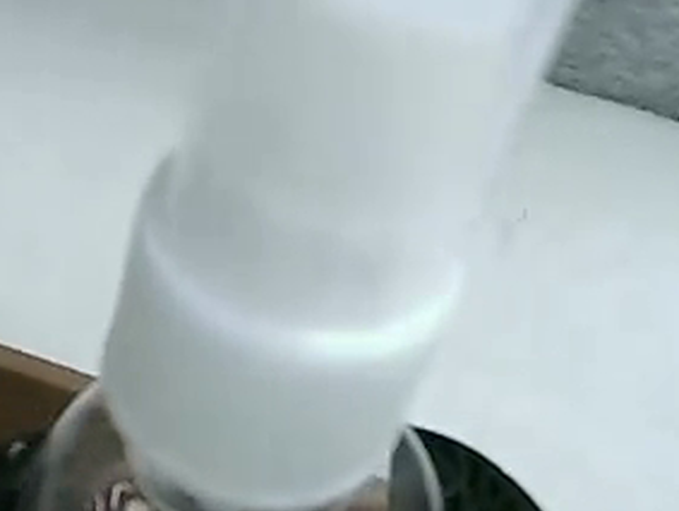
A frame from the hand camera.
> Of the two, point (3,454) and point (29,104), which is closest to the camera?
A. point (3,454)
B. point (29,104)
A.
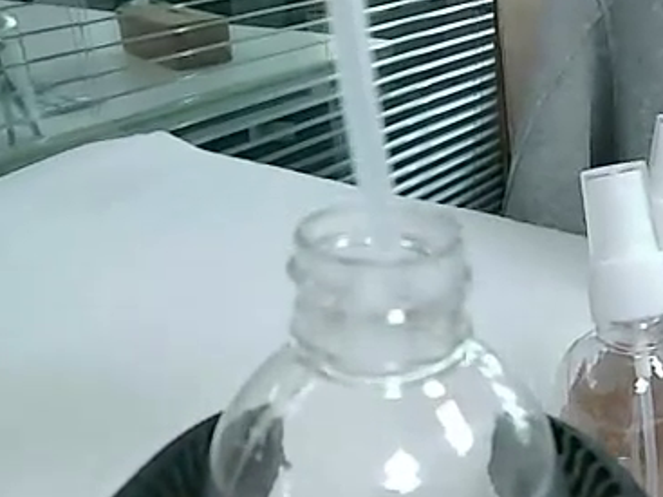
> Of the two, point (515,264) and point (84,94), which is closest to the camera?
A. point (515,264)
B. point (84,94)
A.
